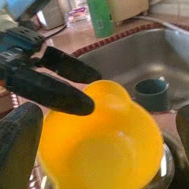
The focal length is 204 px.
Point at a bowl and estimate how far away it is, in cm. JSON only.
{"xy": [103, 144], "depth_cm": 20.6}
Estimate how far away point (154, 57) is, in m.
0.68
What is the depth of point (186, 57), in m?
0.58
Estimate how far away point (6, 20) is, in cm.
17.4
